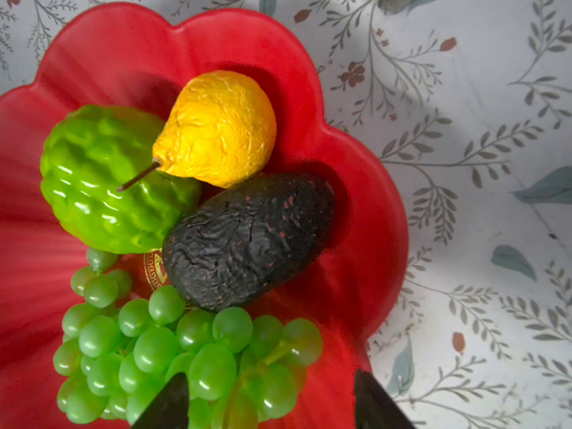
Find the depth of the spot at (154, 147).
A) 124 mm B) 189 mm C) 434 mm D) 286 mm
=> A)
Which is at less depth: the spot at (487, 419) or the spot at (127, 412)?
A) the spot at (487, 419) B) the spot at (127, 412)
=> B)
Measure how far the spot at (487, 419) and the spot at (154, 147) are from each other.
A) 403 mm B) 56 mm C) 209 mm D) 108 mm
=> C)
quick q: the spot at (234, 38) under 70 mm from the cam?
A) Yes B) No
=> B)
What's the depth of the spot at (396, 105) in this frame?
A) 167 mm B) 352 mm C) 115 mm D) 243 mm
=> A)
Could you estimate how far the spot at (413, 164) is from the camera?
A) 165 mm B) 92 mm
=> A)
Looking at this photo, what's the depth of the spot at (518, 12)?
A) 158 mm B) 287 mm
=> A)
